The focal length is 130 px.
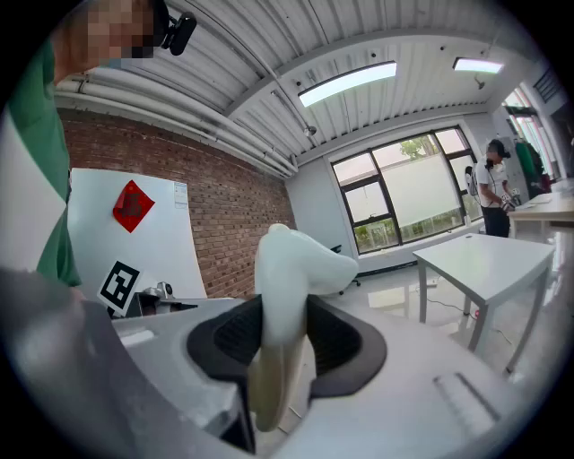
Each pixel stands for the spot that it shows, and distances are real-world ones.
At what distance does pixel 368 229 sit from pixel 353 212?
49.0cm

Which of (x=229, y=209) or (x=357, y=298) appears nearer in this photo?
(x=229, y=209)

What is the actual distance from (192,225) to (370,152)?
11.119ft

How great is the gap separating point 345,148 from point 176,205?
299.6cm

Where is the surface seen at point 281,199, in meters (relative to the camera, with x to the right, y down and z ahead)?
(-0.150, -0.608, 2.714)

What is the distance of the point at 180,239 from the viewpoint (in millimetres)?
493

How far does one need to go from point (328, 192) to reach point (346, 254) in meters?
1.32

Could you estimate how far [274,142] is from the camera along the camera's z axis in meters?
2.19

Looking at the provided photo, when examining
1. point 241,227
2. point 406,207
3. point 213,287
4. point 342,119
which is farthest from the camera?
point 406,207

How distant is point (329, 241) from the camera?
273.1 cm

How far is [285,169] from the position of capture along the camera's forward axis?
2.55 meters

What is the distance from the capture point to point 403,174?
2211 millimetres

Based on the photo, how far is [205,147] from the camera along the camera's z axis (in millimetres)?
1365

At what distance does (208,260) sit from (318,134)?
2703mm

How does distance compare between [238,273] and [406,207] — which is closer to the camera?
[238,273]

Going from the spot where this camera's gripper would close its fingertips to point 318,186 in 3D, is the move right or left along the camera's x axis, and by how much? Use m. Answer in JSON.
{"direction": "right", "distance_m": 0.653}

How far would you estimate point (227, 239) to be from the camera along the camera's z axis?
138.2 cm

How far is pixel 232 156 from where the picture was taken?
1753 mm

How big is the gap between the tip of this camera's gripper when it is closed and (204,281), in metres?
1.26

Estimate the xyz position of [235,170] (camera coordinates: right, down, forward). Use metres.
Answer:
(-0.747, -0.824, 1.745)

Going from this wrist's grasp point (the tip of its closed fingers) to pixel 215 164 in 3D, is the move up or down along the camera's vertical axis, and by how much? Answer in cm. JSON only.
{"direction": "up", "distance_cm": 85.4}

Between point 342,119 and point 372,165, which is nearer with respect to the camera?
point 342,119

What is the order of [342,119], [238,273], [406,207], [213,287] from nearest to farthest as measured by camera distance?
[213,287]
[238,273]
[342,119]
[406,207]

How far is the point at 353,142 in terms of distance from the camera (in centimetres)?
228.3

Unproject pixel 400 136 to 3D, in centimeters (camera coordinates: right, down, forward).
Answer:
(237.5, -196.7, 203.5)

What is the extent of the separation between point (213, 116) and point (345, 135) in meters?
2.41

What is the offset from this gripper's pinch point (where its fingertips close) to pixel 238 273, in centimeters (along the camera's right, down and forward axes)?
(-54.1, 43.4, 127.4)
